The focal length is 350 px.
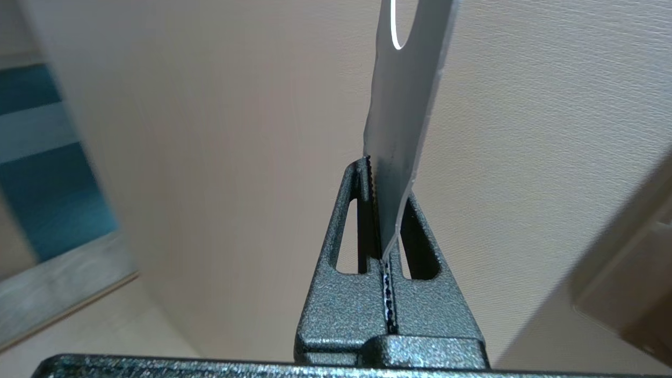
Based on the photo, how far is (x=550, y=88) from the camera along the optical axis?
13.1 centimetres

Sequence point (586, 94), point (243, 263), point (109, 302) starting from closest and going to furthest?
point (586, 94), point (243, 263), point (109, 302)

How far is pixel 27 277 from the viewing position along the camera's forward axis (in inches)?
41.01

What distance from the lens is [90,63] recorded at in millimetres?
516

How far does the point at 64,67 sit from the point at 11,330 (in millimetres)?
776

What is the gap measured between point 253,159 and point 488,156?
20.6 cm

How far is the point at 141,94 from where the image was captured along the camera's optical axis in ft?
1.39

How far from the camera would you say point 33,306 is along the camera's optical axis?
0.98 metres

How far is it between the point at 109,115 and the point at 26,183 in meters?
1.20

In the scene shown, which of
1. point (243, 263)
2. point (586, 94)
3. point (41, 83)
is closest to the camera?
point (586, 94)

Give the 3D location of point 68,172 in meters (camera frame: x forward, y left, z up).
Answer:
(1.445, 1.120, 0.067)

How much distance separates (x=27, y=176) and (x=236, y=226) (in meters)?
1.52

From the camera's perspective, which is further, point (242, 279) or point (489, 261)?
point (242, 279)

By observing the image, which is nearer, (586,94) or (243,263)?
(586,94)

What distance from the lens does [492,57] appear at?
14.0 cm

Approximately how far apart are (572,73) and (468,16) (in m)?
0.05

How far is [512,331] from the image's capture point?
195 mm

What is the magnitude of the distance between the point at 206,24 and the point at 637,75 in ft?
0.87

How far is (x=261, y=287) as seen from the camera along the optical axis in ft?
1.43

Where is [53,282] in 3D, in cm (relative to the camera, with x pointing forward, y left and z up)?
(104.3, 85.1, -28.1)

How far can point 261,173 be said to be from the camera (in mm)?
310

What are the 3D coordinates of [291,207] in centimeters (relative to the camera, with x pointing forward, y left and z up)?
(30.2, 3.9, -1.6)

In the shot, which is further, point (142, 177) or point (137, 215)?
point (137, 215)
